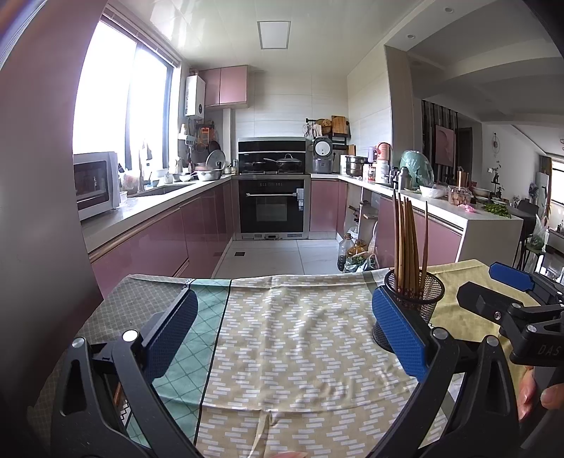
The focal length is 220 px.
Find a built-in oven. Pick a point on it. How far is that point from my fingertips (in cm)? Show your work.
Where the fingertips would meet: pixel (284, 284), depth ≈ 13.1 cm
Built-in oven: pixel (271, 206), depth ≈ 252.6 cm
Forward = object depth − fingertip depth = 252.6 − 13.1 = 239.5 cm
Right of the fingertips ≈ -14.8 cm
Down from the fingertips ≈ -28.0 cm
Straight-line distance = √(forward² + right² + down²) = √(239.5² + (-14.8)² + (-28.0)²) = 241.6 cm
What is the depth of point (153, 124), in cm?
173.7
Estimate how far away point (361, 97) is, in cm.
217.3
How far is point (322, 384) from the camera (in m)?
0.206
